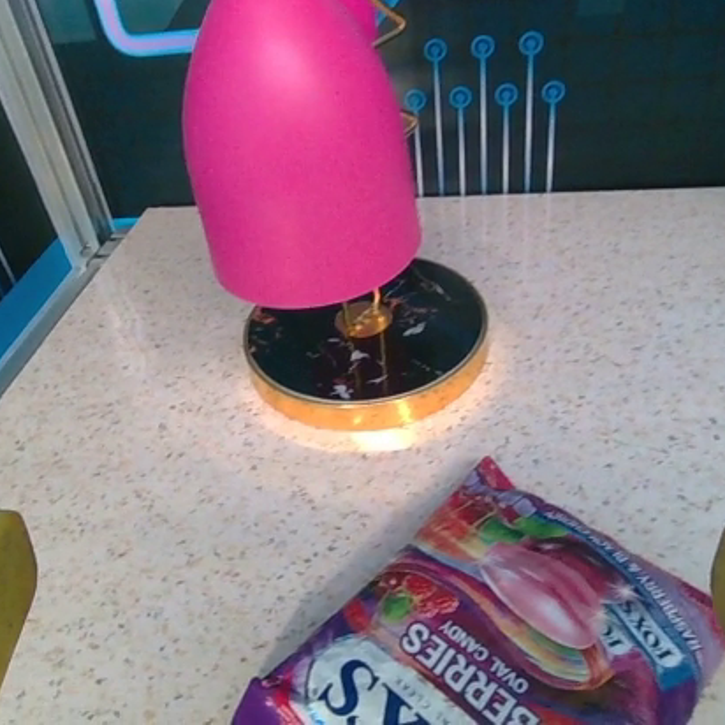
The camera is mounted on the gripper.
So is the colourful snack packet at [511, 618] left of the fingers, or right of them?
My answer: right.

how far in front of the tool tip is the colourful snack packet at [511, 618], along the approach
About 0.107 m.

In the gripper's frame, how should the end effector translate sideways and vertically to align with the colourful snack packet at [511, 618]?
The gripper should go 0.053 m to the right and 0.149 m down.

